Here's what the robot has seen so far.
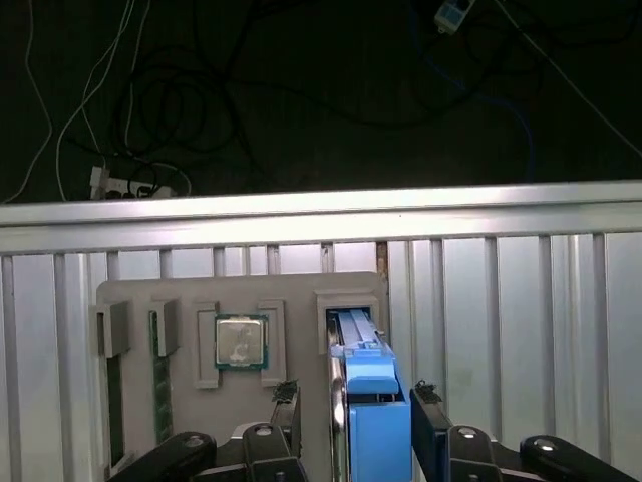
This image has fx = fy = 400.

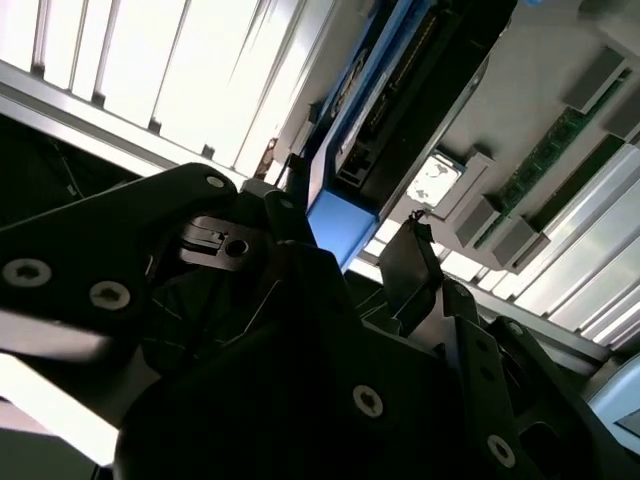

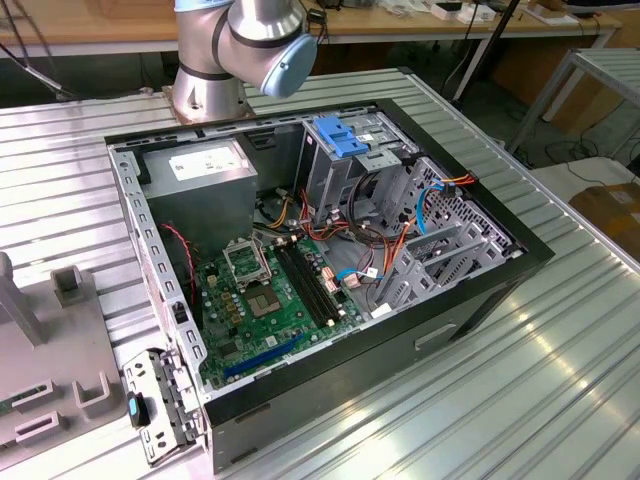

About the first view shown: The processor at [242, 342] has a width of 3.6 cm.
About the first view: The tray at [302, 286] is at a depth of 28.4 cm.
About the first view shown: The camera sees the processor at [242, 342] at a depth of 27.2 cm.
